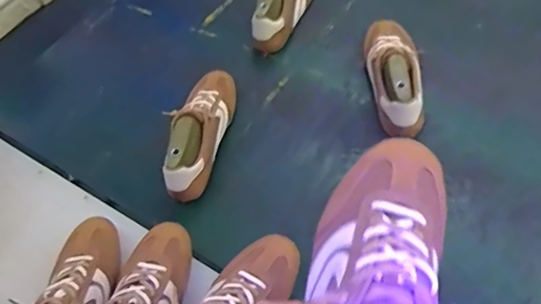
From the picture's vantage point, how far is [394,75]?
780 mm

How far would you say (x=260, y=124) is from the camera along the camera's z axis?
887 mm

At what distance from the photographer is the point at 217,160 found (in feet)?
2.745

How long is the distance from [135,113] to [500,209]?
718 mm

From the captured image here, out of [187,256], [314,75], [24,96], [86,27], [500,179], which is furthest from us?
[86,27]

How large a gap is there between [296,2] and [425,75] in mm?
321

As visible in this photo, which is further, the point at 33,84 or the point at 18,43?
the point at 18,43

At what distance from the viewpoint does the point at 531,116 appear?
803 millimetres

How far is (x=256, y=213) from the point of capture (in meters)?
0.791

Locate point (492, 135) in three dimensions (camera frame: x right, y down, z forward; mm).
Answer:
(368, -27, 792)

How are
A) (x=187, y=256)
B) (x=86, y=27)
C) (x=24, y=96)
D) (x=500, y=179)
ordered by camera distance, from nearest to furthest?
(x=187, y=256)
(x=500, y=179)
(x=24, y=96)
(x=86, y=27)

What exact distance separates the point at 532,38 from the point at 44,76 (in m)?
0.989

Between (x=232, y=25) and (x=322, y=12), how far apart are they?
21.5cm

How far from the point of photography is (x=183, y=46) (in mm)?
1129

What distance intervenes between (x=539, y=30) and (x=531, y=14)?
0.042m

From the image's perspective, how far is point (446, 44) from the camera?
0.915 metres

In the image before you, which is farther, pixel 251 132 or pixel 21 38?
pixel 21 38

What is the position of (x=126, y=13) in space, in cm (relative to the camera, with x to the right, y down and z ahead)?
(-35.2, -34.0, 118.4)

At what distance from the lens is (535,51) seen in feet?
2.881

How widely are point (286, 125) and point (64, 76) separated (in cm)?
50.0

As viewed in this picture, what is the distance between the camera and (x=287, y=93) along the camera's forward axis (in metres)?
0.923

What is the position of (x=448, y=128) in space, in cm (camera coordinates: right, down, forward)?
(29.9, -3.8, 80.3)

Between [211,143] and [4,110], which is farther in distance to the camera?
[4,110]
